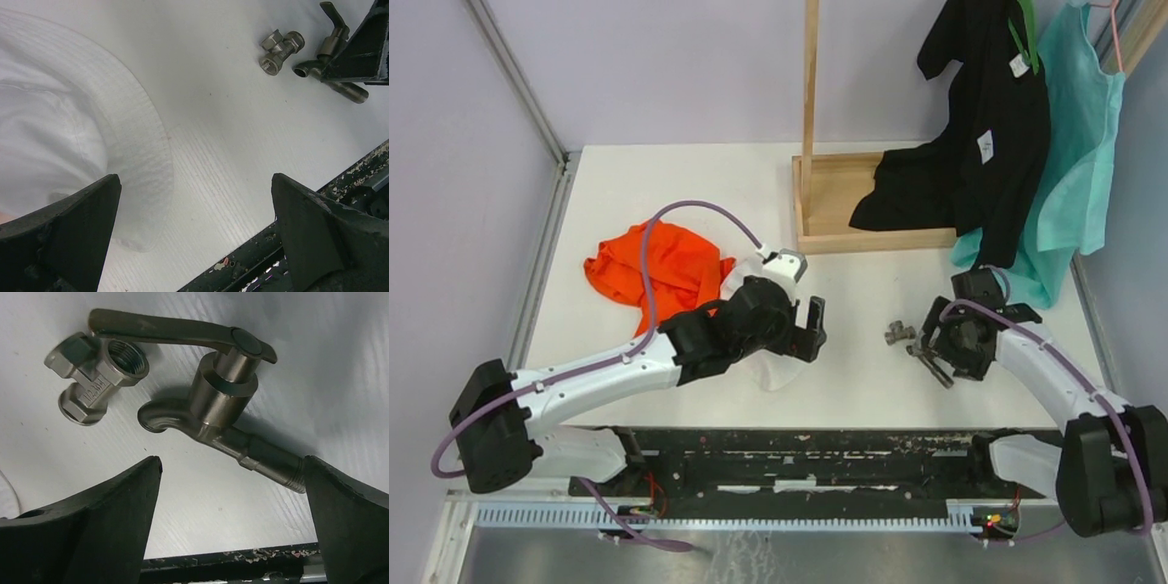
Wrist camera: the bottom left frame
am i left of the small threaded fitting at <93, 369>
No.
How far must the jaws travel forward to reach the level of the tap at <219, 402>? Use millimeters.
Around 9 millimeters to go.
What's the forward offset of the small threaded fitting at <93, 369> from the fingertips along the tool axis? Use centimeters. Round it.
The small threaded fitting at <93, 369>: 3 centimeters.
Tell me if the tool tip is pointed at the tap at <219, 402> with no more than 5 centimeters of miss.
Yes.
